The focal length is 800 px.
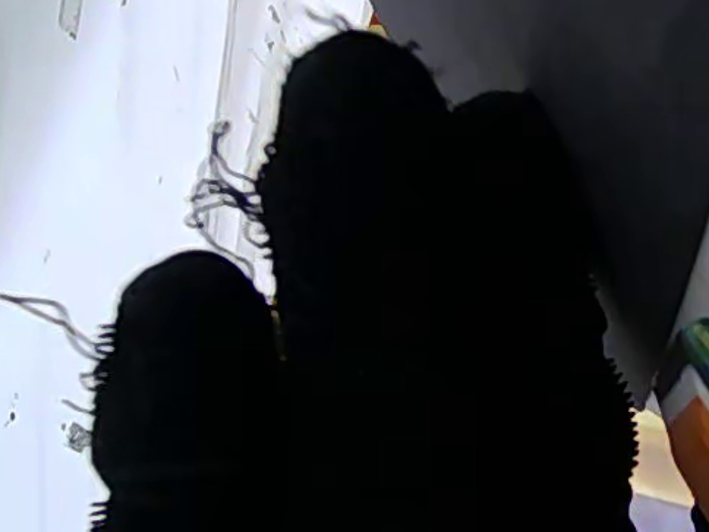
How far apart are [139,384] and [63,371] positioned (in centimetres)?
22.8

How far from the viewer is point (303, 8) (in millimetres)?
428

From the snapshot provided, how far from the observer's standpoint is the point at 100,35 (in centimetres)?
29.2

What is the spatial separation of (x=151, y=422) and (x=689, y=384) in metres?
0.057

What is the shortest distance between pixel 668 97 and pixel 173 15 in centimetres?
28.3

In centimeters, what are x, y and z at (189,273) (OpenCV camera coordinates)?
(-1.7, 0.1, 9.7)

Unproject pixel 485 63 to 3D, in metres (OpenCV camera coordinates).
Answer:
(0.019, -0.028, 0.112)

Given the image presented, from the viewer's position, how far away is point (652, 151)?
0.075m

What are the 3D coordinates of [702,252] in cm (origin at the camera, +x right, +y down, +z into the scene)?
(3.4, -0.1, 7.3)

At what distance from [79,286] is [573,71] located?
0.820ft

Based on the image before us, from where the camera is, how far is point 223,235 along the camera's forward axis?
15.51 inches

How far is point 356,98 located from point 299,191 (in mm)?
12

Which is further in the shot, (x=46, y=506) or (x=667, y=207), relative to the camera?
(x=46, y=506)

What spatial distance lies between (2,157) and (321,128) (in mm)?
199

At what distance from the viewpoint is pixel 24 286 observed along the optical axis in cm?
28.1

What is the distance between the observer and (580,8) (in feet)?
0.262

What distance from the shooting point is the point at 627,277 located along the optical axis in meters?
0.089

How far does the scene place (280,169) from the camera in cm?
9.0

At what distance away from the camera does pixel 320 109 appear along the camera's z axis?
0.089m
